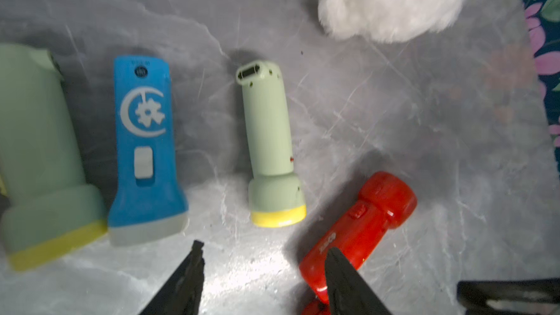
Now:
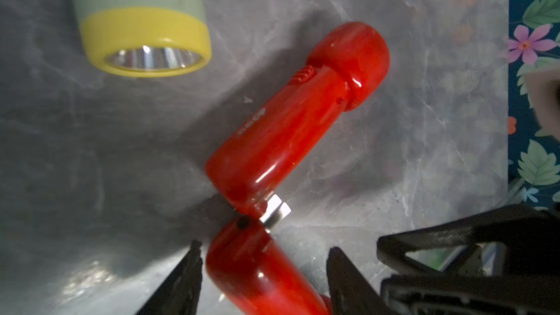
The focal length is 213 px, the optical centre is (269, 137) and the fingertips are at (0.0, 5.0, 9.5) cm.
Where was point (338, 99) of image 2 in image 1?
[381, 228]
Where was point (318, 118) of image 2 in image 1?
[369, 241]
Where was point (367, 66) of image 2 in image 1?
[398, 205]
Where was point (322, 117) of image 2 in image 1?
[372, 240]
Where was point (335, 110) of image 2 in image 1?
[380, 234]
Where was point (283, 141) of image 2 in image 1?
[348, 256]
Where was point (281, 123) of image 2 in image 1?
[346, 246]
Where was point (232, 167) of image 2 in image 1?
[317, 273]
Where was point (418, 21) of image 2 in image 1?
[445, 140]
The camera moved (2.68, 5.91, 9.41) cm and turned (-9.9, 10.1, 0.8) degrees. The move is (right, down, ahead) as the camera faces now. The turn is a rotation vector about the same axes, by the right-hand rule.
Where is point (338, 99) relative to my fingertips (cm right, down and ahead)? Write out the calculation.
In image 1: (381, 228)
Lens distortion: small, but non-square pixels can throw off triangulation
Depth by eye ~ 11.8 cm
Right of the camera = (x - centre x) * depth / focal length = (338 - 269) * 11.8 / 213 = 3.8 cm
Down from the camera = (y - centre y) * depth / focal length = (99 - 137) * 11.8 / 213 = -2.1 cm
From the fingertips = (right, down, depth) - fingertips = (3.8, -2.1, 11.8) - (0.0, 5.0, 9.5) = (3.8, -7.1, 2.3) cm
Between the fingers? no
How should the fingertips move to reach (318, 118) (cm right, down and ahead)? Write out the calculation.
In image 1: (369, 241)
Lens distortion: small, but non-square pixels can throw off triangulation
Depth by eye ~ 11.4 cm
Right of the camera = (x - centre x) * depth / focal length = (318 - 269) * 11.4 / 213 = 2.6 cm
Down from the camera = (y - centre y) * depth / focal length = (118 - 137) * 11.4 / 213 = -1.0 cm
From the fingertips = (right, down, depth) - fingertips = (2.6, -1.0, 11.4) - (0.0, 5.0, 9.5) = (2.6, -6.0, 1.9) cm
Between the fingers? no
